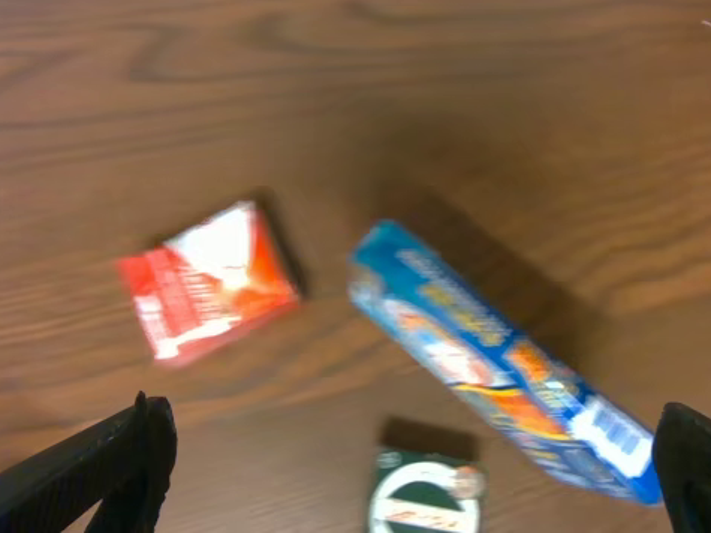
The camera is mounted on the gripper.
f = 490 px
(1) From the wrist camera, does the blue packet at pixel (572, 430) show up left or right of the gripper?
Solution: right
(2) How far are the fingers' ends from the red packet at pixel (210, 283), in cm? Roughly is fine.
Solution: around 22 centimeters
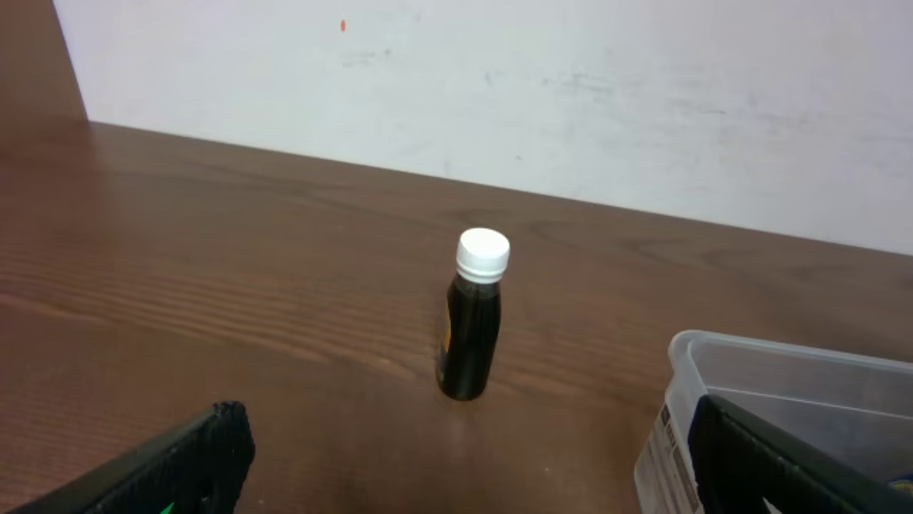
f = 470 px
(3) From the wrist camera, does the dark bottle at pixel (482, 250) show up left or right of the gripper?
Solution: right
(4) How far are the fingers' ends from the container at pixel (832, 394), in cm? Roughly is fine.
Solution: around 26 centimeters
